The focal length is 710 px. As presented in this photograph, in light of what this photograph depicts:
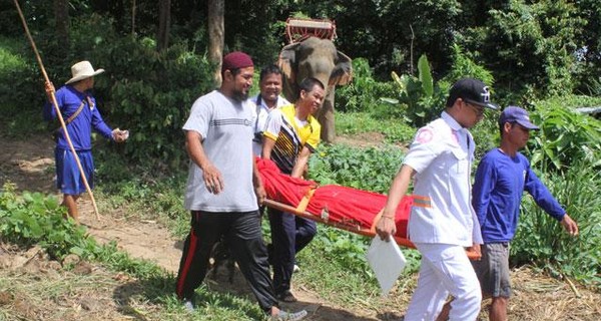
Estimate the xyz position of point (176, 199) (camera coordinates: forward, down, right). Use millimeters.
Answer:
(7531, 409, -1311)

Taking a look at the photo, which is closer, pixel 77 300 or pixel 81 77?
pixel 77 300

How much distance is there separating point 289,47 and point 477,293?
6.86m

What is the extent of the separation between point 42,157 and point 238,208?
5.29 m

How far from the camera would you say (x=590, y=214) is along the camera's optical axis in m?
6.15

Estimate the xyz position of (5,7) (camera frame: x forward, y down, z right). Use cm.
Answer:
(2067, -444, -858)

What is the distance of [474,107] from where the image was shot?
13.5ft

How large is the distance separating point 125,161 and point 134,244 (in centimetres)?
201

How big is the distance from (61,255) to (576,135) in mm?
5350

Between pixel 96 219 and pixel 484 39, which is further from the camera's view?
pixel 484 39

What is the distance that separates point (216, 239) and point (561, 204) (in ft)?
10.3

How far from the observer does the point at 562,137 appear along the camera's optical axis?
764cm

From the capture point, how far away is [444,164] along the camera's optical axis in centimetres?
405

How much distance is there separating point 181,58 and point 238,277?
3.63 m

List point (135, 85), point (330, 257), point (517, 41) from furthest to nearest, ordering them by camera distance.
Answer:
point (517, 41) > point (135, 85) > point (330, 257)

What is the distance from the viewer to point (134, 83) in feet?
26.5

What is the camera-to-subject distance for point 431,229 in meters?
4.06

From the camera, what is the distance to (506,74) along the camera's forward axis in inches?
744

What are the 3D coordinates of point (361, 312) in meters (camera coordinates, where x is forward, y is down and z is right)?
(5.59, 1.19, 0.48)

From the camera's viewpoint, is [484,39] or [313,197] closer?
[313,197]

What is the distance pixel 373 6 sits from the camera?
21250 mm

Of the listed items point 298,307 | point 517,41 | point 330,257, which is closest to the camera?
point 298,307

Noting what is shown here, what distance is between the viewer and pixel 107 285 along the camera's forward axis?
5.10 metres
